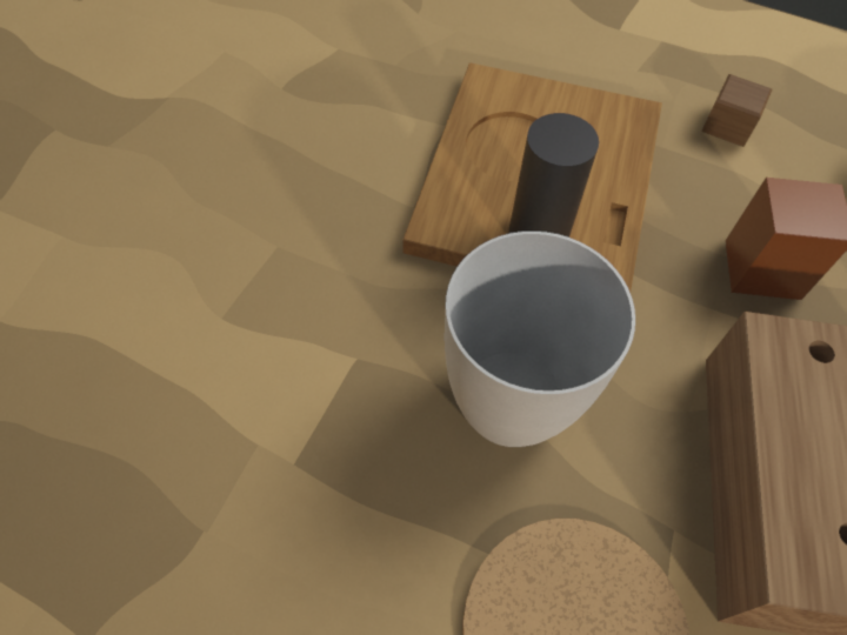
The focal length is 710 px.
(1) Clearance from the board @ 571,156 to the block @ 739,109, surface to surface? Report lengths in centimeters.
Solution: 2.6 cm
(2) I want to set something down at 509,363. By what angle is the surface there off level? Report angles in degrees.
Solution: 0°
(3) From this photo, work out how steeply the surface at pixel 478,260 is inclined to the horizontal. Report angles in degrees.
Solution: 89°
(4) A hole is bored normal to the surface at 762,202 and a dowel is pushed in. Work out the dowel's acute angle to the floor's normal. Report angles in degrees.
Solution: 90°
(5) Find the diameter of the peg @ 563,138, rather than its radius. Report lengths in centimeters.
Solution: 3.0 cm
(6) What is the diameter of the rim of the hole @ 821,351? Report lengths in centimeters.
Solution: 1.0 cm
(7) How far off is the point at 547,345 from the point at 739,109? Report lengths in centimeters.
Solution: 18.0 cm
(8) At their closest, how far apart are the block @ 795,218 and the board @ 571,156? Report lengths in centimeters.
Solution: 4.4 cm
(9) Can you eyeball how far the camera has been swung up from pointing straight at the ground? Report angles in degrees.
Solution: 30°
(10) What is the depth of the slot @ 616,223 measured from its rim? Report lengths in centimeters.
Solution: 0.5 cm
